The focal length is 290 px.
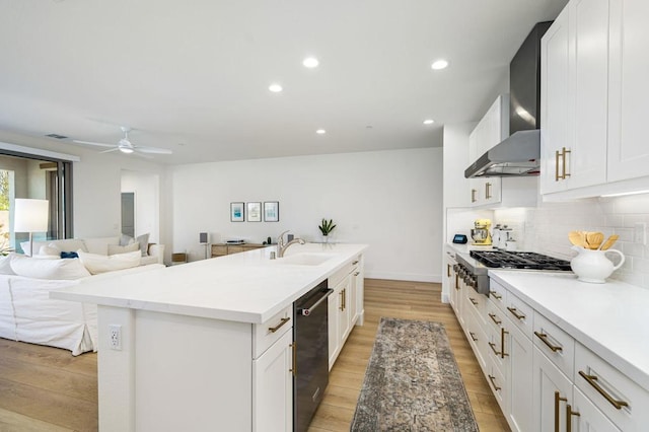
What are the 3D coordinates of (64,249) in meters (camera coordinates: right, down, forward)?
(-4.29, 0.56, 4.71)

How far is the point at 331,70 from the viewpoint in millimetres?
2600

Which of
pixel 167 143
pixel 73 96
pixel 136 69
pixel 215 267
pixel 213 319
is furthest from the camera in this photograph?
pixel 167 143

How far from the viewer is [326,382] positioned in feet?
6.48

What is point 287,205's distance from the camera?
660 centimetres

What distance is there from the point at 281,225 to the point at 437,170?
140 inches

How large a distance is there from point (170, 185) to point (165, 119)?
4.08 meters

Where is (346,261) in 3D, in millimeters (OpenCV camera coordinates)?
(185, 383, 2426)

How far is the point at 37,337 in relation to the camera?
111 inches

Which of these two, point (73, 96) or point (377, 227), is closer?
point (73, 96)

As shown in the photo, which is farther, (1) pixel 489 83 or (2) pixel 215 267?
(1) pixel 489 83

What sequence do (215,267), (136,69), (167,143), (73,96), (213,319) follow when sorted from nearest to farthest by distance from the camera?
(213,319)
(215,267)
(136,69)
(73,96)
(167,143)

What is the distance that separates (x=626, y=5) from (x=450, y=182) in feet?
10.2

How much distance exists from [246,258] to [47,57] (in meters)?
2.35

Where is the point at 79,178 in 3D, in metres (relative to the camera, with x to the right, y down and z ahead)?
(-4.67, -0.71, 5.45)

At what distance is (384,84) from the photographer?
2904 millimetres

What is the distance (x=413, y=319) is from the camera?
3.50 metres

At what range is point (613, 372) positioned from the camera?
32.4 inches

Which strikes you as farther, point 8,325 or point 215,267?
point 8,325

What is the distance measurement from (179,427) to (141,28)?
8.12 ft

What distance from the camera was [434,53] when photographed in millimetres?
2338

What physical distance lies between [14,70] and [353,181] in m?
4.96

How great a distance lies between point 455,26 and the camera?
201 cm
